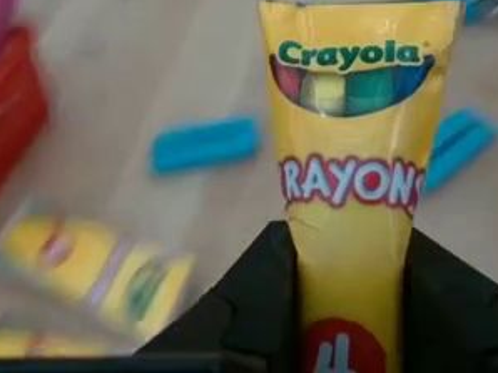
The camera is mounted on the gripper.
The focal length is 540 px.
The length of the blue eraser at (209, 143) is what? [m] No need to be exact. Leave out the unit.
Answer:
0.05
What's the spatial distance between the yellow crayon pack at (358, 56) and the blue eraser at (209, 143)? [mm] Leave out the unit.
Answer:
199
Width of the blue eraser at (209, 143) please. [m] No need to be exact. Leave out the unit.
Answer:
0.02
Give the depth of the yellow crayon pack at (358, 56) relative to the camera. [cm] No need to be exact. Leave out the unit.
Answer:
8
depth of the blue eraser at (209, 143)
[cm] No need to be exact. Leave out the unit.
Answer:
27
